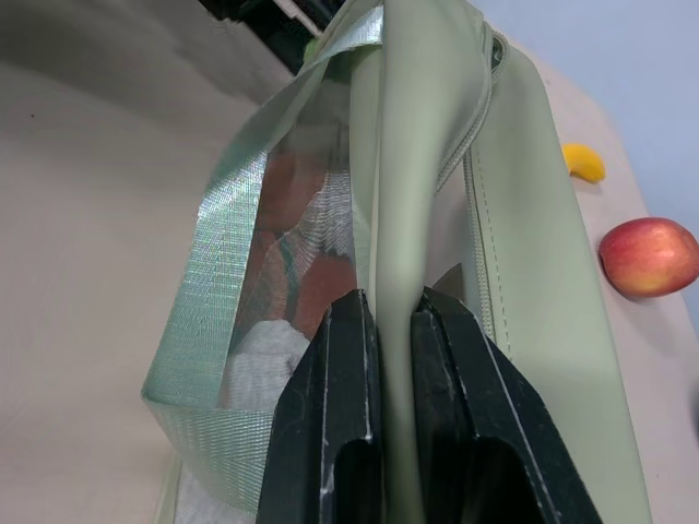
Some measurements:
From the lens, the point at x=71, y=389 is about 17 cm away.
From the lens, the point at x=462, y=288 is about 11 cm away.
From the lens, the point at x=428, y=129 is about 10 cm away.
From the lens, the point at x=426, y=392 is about 6 cm away.
